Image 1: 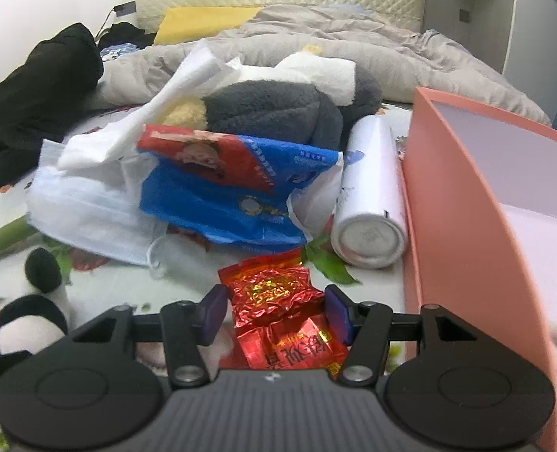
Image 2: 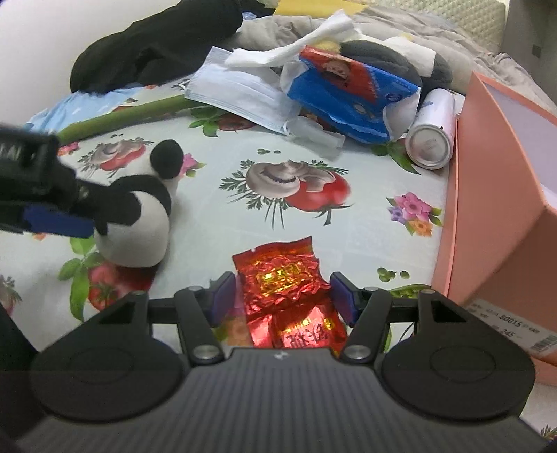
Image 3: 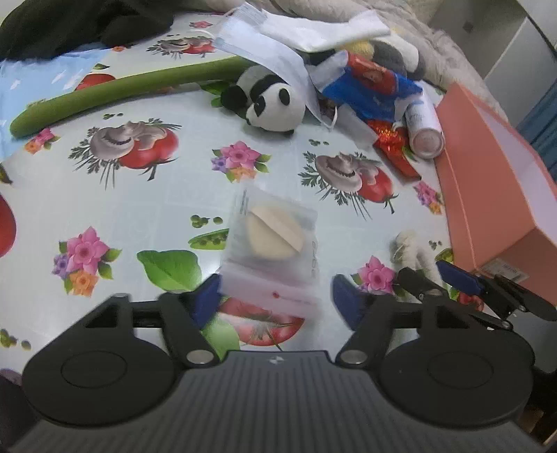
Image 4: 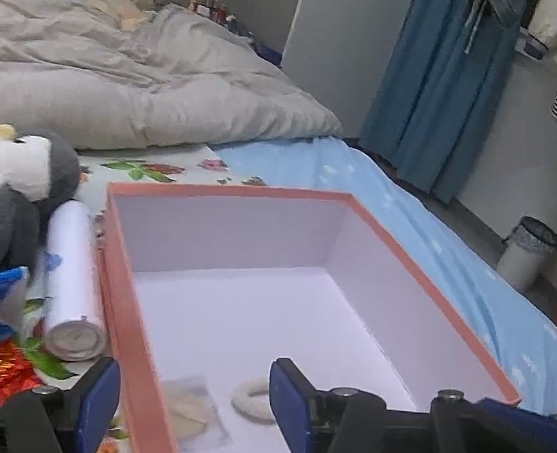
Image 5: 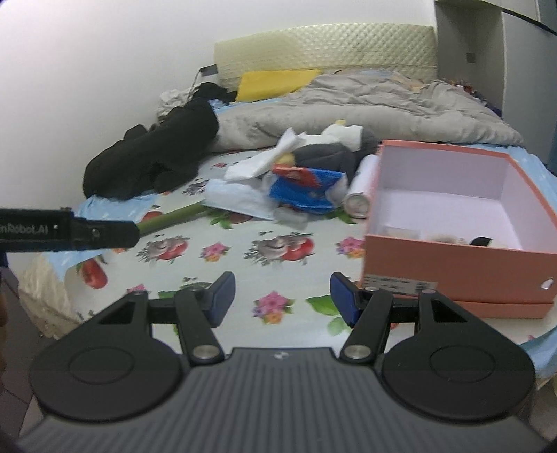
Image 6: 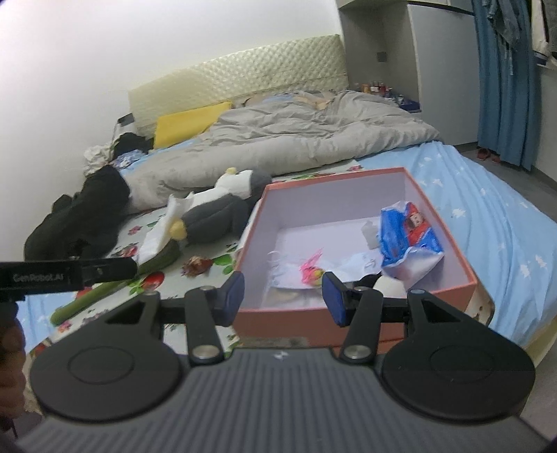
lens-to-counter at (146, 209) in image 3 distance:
0.200 m
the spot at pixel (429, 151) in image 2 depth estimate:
0.256 m
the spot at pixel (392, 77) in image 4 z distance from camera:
2.402 m
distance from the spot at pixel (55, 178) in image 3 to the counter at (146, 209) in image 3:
0.113 m
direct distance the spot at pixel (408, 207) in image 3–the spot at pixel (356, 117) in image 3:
0.133 m
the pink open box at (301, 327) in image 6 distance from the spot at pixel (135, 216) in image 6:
0.815 m
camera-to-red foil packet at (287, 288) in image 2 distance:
0.145 m
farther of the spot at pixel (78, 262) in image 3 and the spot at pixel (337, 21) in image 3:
the spot at pixel (337, 21) in image 3
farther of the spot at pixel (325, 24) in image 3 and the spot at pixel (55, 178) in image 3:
the spot at pixel (325, 24) in image 3
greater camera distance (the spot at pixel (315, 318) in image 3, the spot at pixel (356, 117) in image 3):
the spot at pixel (356, 117) in image 3
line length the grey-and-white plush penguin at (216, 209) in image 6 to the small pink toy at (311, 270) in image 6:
0.266 m
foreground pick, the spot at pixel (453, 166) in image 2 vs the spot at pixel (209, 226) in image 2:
the spot at pixel (209, 226) in image 2
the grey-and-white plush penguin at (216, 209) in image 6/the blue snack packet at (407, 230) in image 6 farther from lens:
the grey-and-white plush penguin
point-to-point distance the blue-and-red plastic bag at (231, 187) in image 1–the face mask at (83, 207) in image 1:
0.138 m
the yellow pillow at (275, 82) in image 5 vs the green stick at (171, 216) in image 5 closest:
the green stick
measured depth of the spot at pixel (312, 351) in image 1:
0.129 m
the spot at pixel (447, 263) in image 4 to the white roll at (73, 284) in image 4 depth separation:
0.332 m
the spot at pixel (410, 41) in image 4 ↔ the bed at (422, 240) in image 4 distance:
1.831 m
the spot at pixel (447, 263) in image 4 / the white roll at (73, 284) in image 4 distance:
0.574 m
